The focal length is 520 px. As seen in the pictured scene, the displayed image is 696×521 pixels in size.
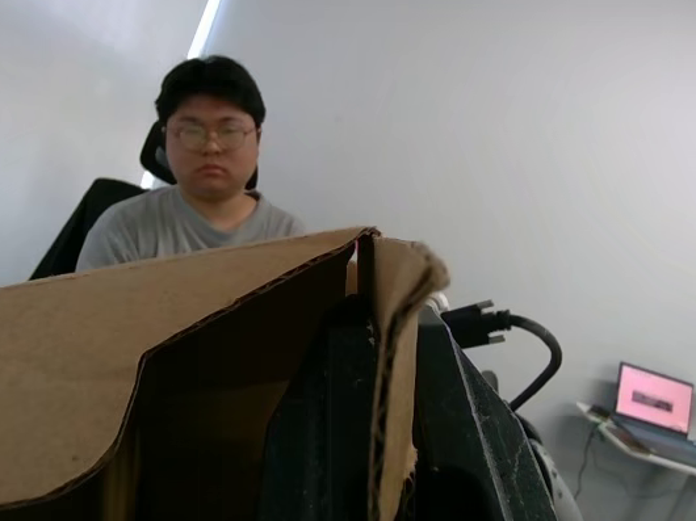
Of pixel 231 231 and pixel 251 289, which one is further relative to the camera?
pixel 231 231

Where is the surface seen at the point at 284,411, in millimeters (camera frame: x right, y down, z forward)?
(-8, 19, 66)

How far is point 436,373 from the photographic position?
70mm

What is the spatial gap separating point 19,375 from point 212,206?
920mm

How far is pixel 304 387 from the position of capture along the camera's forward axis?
68mm

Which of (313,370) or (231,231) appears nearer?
(313,370)

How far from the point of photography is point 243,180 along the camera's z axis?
0.96 metres

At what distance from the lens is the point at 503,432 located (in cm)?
6.7

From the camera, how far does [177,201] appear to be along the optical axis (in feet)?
3.20

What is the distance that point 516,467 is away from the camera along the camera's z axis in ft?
0.21

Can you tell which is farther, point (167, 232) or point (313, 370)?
point (167, 232)

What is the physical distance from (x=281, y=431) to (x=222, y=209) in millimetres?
945

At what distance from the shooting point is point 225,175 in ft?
3.06

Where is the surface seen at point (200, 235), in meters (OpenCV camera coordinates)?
(-0.282, -0.048, 0.975)

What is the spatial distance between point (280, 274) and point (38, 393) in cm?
4.0

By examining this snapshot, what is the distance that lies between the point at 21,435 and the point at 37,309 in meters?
0.03

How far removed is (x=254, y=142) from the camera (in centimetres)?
95.0
